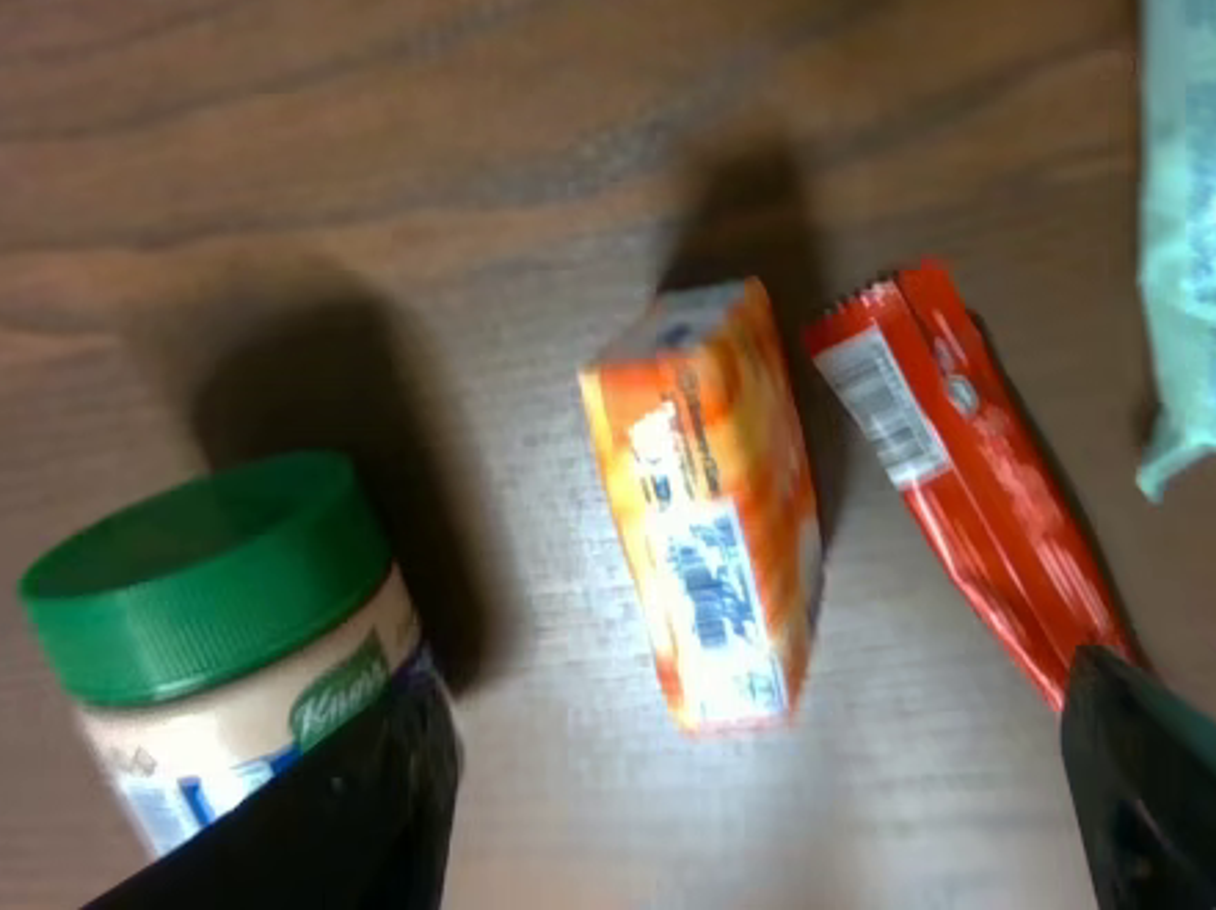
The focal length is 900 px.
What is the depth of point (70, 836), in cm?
28.1
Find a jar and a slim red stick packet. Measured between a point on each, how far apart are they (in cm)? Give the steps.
Jar: at (221, 610), depth: about 16.5 cm
Slim red stick packet: at (900, 354), depth: about 19.1 cm
Gap in the image plane: about 13.9 cm
Depth gap = 19.1 - 16.5 = 2.6 cm
Straight-line distance = sqrt(gap in the image plane^2 + depth gap^2) = sqrt(13.9^2 + 2.6^2) = 14.1 cm
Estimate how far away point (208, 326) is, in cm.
21.0
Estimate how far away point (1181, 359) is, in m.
0.170
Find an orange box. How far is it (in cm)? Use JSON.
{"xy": [685, 395], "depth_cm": 14.5}
